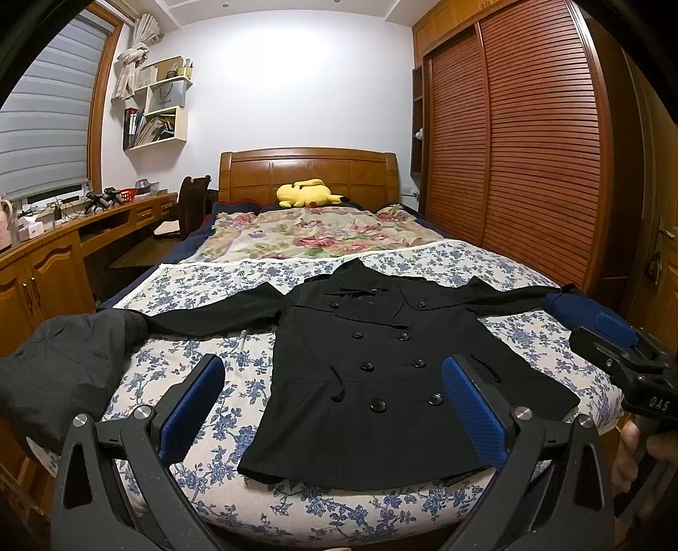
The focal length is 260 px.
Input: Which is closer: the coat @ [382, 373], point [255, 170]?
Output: Should be the coat @ [382, 373].
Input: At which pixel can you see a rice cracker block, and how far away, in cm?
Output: I'd need a view that shows the rice cracker block, and this one doesn't.
